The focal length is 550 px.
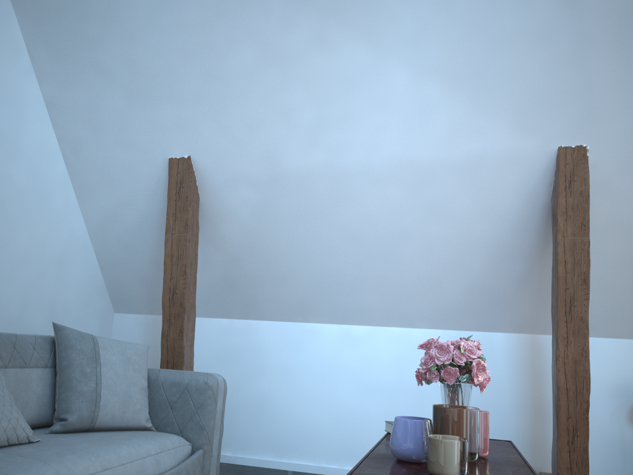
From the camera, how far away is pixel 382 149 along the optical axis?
9.99 feet

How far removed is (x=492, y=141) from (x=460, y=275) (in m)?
0.85

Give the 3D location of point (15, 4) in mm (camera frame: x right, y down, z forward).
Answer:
(-1716, -1325, 3122)

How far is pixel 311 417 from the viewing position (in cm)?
360

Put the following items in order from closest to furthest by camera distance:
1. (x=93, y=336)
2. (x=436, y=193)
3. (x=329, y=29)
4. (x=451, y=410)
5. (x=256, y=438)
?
(x=451, y=410) → (x=93, y=336) → (x=329, y=29) → (x=436, y=193) → (x=256, y=438)

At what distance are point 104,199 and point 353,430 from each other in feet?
7.28

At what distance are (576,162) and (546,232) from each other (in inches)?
17.4

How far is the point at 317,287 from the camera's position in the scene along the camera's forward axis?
3585 mm

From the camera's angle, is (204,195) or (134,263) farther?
(134,263)

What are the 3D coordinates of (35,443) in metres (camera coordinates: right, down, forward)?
(-1.06, 0.78, 2.07)

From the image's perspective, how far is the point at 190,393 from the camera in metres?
2.75

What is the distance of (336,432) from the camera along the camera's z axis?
3.54 m

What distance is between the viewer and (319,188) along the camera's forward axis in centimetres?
325

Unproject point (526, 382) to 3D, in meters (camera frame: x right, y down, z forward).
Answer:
(1.28, 0.88, 3.34)

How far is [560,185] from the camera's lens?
281 centimetres

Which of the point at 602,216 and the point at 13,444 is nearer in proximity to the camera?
the point at 13,444

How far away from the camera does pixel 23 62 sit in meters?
3.21

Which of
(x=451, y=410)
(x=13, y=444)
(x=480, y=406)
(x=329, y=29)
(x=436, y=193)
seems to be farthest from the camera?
(x=480, y=406)

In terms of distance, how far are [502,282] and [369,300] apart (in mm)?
824

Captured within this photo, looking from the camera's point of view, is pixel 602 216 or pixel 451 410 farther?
pixel 602 216

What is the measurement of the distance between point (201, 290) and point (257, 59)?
1651 mm

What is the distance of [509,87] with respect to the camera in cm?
275

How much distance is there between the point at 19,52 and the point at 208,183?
4.28ft
